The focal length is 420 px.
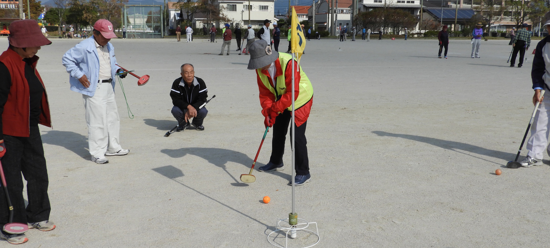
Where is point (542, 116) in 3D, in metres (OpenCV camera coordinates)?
(3.21, -0.09, 5.02)

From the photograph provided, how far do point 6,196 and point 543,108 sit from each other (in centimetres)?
560

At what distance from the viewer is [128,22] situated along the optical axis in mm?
46500

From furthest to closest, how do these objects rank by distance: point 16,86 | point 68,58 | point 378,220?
point 68,58 > point 378,220 > point 16,86

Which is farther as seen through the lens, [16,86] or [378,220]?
[378,220]

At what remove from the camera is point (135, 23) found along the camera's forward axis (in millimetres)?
47156

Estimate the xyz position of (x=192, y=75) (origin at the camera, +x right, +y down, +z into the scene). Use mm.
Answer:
(-1327, -780, 6773)

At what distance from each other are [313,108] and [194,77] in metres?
2.68

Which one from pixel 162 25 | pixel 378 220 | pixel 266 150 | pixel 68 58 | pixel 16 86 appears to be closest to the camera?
pixel 16 86

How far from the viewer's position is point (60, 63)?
1608cm

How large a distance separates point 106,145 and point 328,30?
68803 millimetres

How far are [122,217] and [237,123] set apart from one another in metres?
3.74

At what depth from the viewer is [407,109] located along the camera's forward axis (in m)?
8.41

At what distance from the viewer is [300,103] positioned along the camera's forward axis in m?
4.34

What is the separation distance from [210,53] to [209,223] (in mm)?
20431

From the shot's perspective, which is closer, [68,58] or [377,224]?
[377,224]

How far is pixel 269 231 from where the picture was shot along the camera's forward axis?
3.46m

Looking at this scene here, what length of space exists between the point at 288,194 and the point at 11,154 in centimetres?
245

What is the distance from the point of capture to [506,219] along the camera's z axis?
365 cm

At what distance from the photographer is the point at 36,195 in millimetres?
3354

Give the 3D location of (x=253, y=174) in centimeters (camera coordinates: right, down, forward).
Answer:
(-25, 59, 490)

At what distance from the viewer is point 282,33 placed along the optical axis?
6372cm

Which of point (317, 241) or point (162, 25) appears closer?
point (317, 241)
